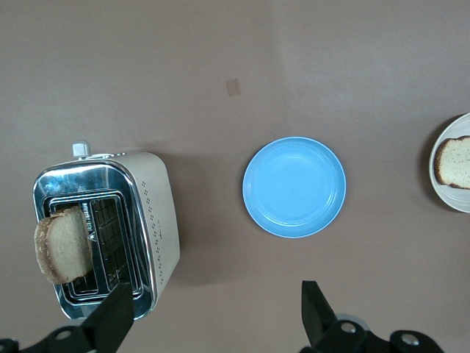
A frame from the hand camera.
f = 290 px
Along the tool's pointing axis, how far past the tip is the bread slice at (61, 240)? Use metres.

0.211 m.

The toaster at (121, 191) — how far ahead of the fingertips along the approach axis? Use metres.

0.230 m.

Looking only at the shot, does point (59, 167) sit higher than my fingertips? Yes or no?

Yes.

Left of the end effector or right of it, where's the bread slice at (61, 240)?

Left.

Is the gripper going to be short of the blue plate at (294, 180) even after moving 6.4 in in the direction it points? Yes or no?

Yes.

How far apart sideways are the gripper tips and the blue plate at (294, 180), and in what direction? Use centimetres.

12.3 cm to the right.

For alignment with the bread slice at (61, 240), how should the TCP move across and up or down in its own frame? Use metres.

0.226 m to the left; 0.038 m down.

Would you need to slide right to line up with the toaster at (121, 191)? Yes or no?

No.

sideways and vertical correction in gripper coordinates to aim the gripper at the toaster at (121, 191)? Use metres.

0.150 m to the left; 0.026 m up.

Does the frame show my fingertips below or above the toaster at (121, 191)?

Below.

